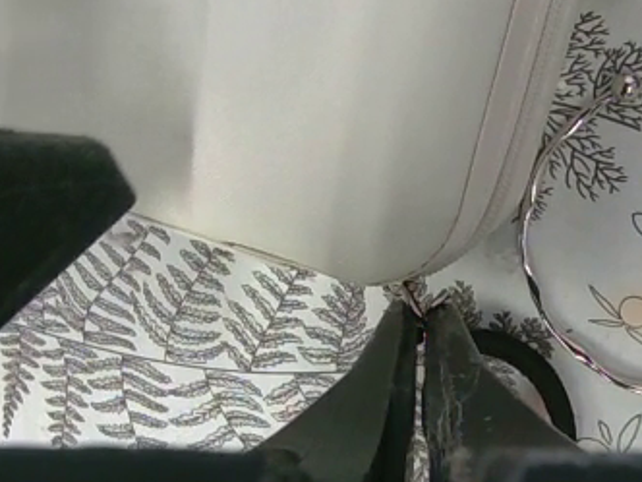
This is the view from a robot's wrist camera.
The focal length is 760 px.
Question: Determine the additional camera distance of pixel (x=128, y=80) over pixel (x=528, y=411). (Unit: m) Just the number.
Answer: 0.045

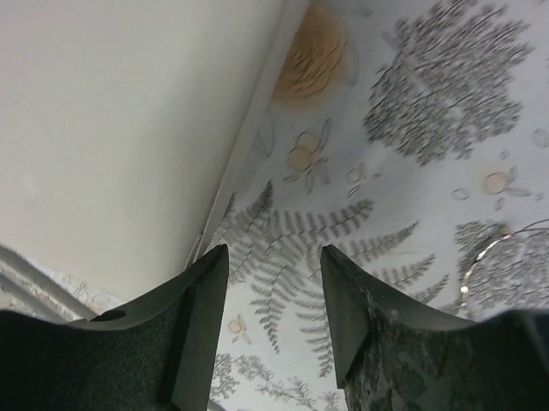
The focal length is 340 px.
Question: Determine the additional camera distance of pixel (x=267, y=343) over pixel (x=317, y=211). (Unit: m) Just the number.
Answer: 0.031

